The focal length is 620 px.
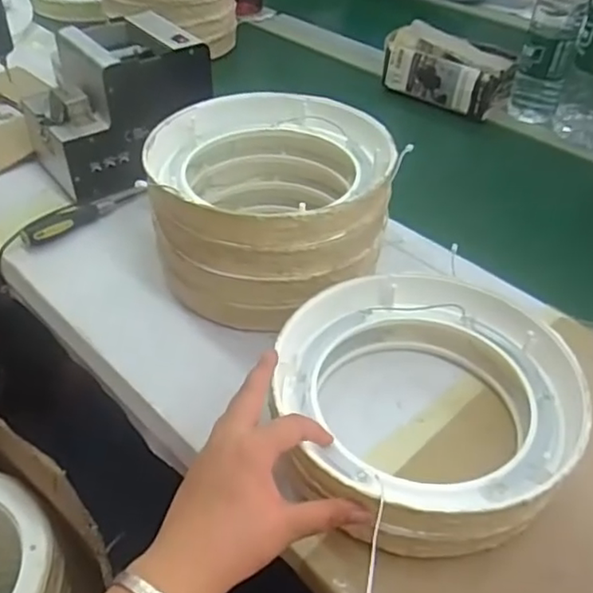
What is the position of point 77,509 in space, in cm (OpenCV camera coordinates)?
(-18.6, 18.1, 52.8)

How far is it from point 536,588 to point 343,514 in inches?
4.92

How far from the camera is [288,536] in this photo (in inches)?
14.01

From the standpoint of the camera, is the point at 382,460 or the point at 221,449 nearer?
the point at 221,449

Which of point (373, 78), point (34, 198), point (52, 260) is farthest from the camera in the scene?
point (373, 78)

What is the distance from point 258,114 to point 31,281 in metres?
0.27

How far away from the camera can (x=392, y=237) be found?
63.5 centimetres

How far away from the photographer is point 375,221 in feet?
1.73

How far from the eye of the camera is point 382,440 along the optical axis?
45.9 cm

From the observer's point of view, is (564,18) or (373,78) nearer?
(564,18)

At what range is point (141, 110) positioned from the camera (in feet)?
2.12

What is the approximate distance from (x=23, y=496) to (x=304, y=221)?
0.40 metres

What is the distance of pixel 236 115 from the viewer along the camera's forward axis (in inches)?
23.35

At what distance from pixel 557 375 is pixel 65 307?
0.42 metres

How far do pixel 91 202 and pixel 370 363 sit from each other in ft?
1.17

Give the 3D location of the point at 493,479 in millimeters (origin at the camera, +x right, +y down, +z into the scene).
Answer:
(125, 116, 394)

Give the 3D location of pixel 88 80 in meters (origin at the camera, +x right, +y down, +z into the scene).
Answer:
(-0.216, -0.225, 0.645)

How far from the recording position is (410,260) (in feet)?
2.04

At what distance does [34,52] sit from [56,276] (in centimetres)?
57.9

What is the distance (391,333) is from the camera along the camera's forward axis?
0.53 meters

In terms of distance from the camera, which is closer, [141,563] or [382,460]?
[141,563]

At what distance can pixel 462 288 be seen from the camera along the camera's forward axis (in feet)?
1.64

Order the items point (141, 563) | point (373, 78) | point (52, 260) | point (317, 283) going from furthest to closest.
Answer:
point (373, 78)
point (52, 260)
point (317, 283)
point (141, 563)
